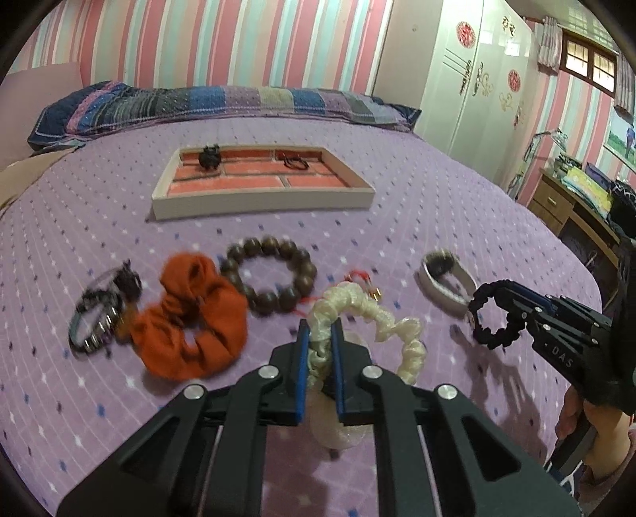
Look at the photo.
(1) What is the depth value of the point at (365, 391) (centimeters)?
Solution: The depth is 7.2 cm.
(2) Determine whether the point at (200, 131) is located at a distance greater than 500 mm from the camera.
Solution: Yes.
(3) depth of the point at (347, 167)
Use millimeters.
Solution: Its depth is about 445 mm.
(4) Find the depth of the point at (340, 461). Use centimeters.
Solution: 11.9 cm.
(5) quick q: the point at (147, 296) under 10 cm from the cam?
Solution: No.
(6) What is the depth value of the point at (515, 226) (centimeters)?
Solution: 50.8 cm, roughly.
